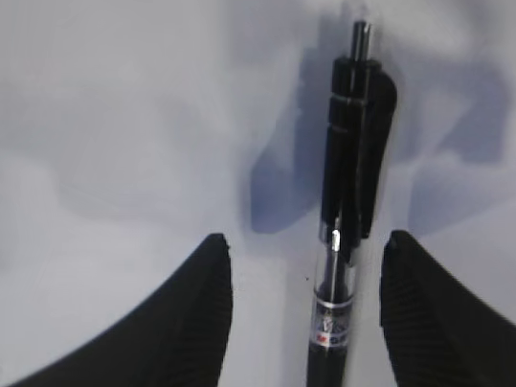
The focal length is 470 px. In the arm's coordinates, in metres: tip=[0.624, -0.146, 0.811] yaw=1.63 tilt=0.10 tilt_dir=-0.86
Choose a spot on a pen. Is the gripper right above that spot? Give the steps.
Pen: pixel (347, 224)
Where the gripper would land: (306, 215)
Error right in the picture ≈ 0.011 m
Error up in the picture ≈ 0.003 m
Picture right, in the arm's axes = (cos(yaw), sin(yaw)) = (cos(1.63), sin(1.63)) = (-0.059, 0.998)
Picture up, in the arm's axes = (-sin(yaw), cos(yaw)) = (-0.998, -0.059)
Move = error right × picture right + error up × picture up = 0.011 × (-0.059, 0.998) + 0.003 × (-0.998, -0.059) = (-0.004, 0.011) m
Goal = tip + move = (0.624, -0.146) + (-0.004, 0.011) = (0.620, -0.135) m
Length of the move = √((-0.004)² + 0.011²) = 0.012 m
Lined up (within 0.02 m)? 0.012 < 0.02, so yes
